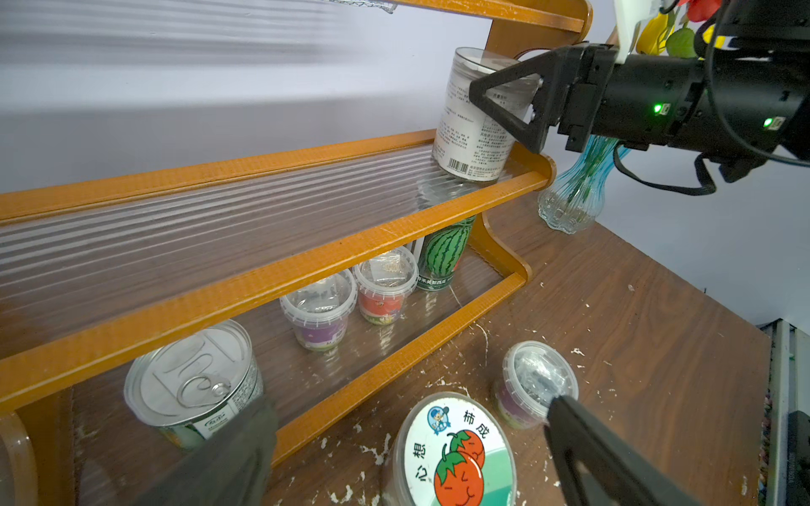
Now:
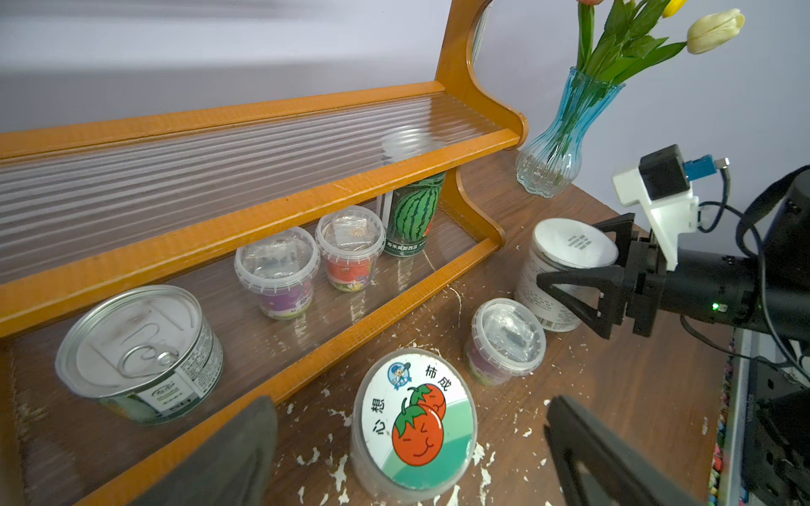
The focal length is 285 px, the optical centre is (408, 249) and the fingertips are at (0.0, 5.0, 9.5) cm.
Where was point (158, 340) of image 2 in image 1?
[212, 371]
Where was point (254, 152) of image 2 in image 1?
[307, 196]
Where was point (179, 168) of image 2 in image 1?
[243, 211]
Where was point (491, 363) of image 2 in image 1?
[523, 408]
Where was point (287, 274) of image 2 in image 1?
[327, 308]
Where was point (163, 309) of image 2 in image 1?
[216, 340]
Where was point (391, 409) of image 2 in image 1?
[432, 455]
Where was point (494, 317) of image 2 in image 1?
[525, 360]
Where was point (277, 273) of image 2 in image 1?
[318, 307]
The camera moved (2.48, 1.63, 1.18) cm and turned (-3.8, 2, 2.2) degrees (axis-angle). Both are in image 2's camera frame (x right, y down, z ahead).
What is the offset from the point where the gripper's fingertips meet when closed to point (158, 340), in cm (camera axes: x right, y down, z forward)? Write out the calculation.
Match in image 1: (212, 371)
Lens distortion: small
Without the rotation = (212, 371) rotated by (3.8, -2, -2.2) degrees = (207, 359)
Disparity in x = 207 - 158 = 49 px
Pixels from centre = 207 - 408 = -201 px
Depth = (focal length * move right - pixels from centre * move ahead) / disparity = (285 * 2.48 - (-201) * 1.18) / 49 = (706.8 - (-237.18)) / 49 = 943.98 / 49 = 19.3 cm
Right of the camera ~ -17.0 cm
Down from the camera ~ 5.8 cm
Offset = (right, down, depth) - fingertips = (-17.0, 5.8, 19.3) - (0.0, 5.0, 9.5) = (-17.0, 0.8, 9.8) cm
Between the fingers? no
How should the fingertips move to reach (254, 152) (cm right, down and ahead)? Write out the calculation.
Match in image 1: (307, 196)
Lens distortion: small
Without the rotation = (307, 196) rotated by (3.8, -2, -2.2) degrees = (292, 180)
Disparity in x = 292 - 254 = 38 px
Pixels from centre = 292 - 408 = -116 px
Depth = (focal length * move right - pixels from centre * move ahead) / disparity = (285 * 2.48 - (-116) * 1.18) / 38 = (706.8 - (-136.88)) / 38 = 843.68 / 38 = 22.2 cm
Right of the camera ~ -12.0 cm
Down from the camera ~ -7.1 cm
Offset = (right, down, depth) - fingertips = (-12.0, -7.1, 22.2) - (0.0, 5.0, 9.5) = (-12.0, -12.1, 12.7) cm
Between the fingers? no
